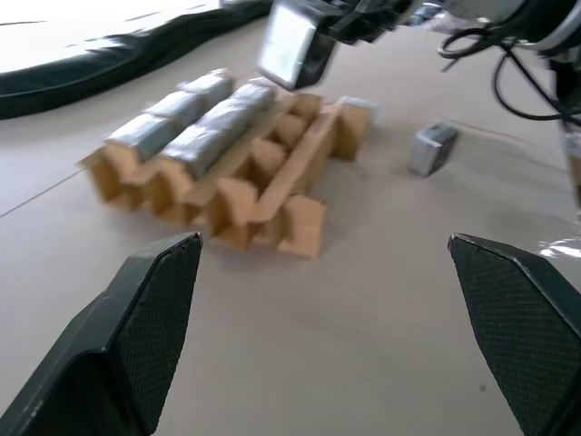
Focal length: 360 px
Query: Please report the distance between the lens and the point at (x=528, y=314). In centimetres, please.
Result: ~7 cm
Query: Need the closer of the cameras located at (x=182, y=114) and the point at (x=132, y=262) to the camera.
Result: The point at (x=132, y=262)
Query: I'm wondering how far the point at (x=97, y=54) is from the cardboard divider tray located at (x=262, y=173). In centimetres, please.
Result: ~29 cm
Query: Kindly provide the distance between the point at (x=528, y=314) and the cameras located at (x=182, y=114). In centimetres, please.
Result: ~27 cm
